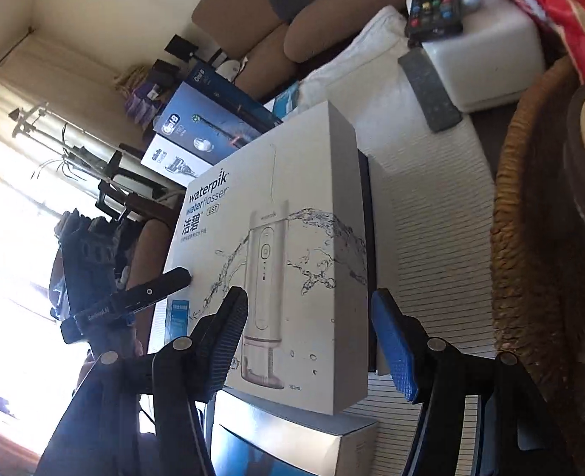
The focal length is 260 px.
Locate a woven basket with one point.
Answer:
[517, 249]

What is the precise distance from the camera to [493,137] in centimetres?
19.0

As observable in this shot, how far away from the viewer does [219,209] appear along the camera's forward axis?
220mm

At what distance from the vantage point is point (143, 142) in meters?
1.760

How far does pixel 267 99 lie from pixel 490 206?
3.435ft

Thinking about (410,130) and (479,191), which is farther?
(410,130)

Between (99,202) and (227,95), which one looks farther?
(99,202)

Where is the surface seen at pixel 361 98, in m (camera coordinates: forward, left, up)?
(0.360, -0.106, 0.218)

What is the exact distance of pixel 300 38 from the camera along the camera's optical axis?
787 millimetres

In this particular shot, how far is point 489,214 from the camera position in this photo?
17.9 centimetres

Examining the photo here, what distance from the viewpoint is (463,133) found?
0.712ft

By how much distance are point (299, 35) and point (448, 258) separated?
3.245 ft

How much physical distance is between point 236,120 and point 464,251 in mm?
295

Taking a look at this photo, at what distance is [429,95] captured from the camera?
0.847 ft

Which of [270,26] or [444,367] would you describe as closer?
[444,367]

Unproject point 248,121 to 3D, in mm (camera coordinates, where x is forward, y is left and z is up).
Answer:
(321, 60, 154)

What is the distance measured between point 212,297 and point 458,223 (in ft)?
0.708

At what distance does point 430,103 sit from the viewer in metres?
0.254
